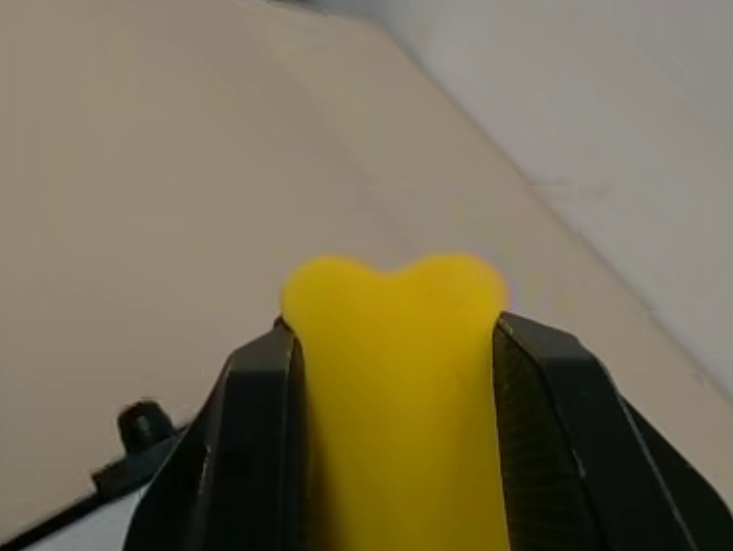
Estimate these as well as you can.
If I drew a straight line from the spot at (219, 411) to the spot at (350, 503), how long would it be? Use inches. No need to be exact. Say it as you would aloud. -> one inch
7.2 inches — is the spot at (309, 536) closer than that to the camera? -> yes
I'd like the distance from the camera to the spot at (413, 415). Use inches. No need to be exact. Say it as you would aloud. -> four inches
Determine whether the spot at (671, 327) is located at a distance greater than 11 inches from the camera. -> yes
Along the viewing direction, how far away is the spot at (219, 411)? Use inches. No need to be exact. Say it as you would aloud. -> three inches
what depth is the spot at (417, 481) at
Use inches. No need to be exact. Say it as you would aloud. -> three inches
Is it more than 8 inches from the camera to the spot at (485, 393)? -> no
